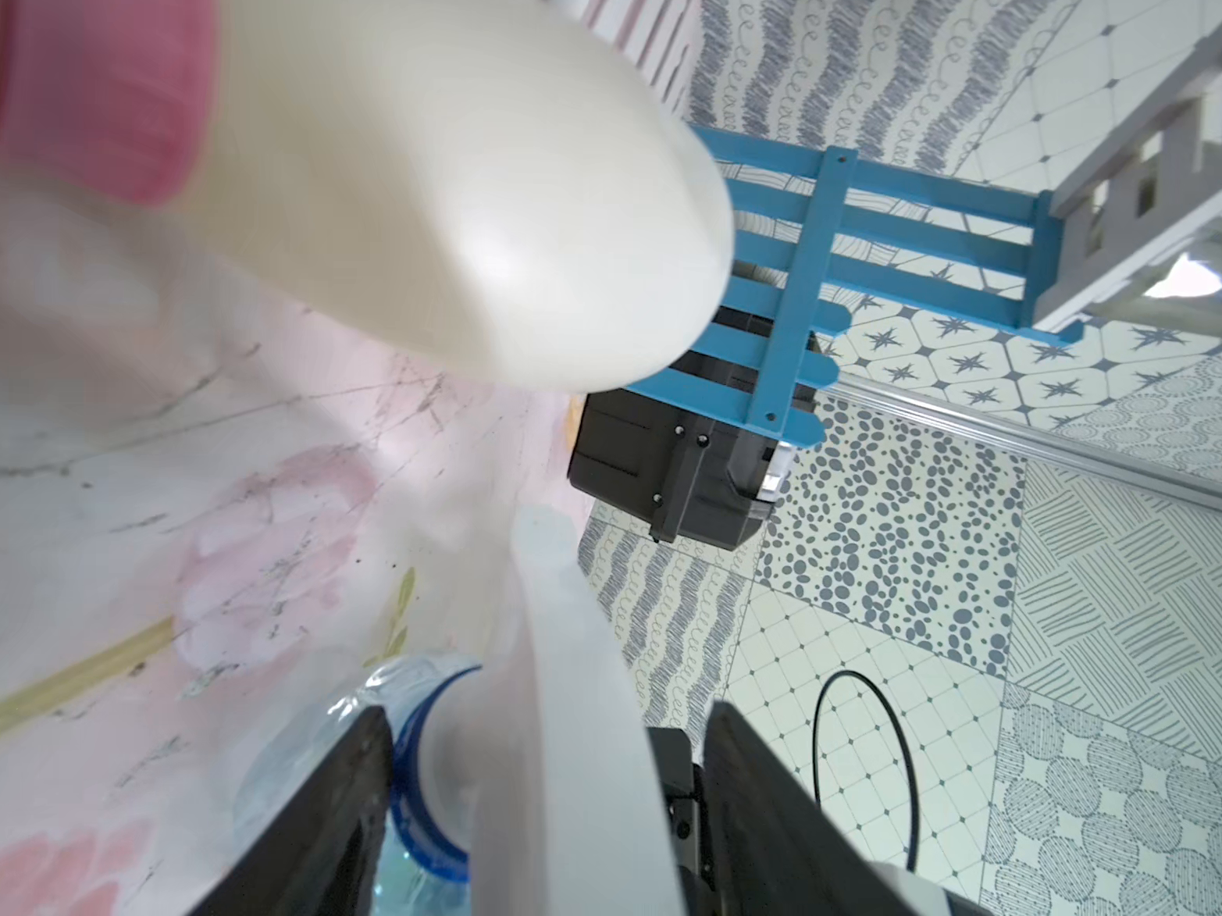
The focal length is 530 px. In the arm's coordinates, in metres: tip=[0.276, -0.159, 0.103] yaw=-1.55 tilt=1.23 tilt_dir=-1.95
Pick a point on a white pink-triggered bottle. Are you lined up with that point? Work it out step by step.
White pink-triggered bottle: at (399, 140)
Going straight down, the gripper lands at: (177, 567)
Error right in the picture ≈ 0.040 m
Error up in the picture ≈ 0.077 m
Picture right, in the arm's axes = (cos(yaw), sin(yaw)) = (cos(-1.55), sin(-1.55)) = (0.021, -1.000)
Picture up, in the arm's axes = (-sin(yaw), cos(yaw)) = (1.000, 0.021)
Move = error right × picture right + error up × picture up = 0.040 × (0.021, -1.000) + 0.077 × (1.000, 0.021) = (0.078, -0.038) m
Target = tip + move = (0.276, -0.159) + (0.078, -0.038) = (0.354, -0.197) m
Length of the move = √(0.078² + (-0.038)²) = 0.087 m
Lined up (within 0.02 m)? 0.087 ≥ 0.02, so no
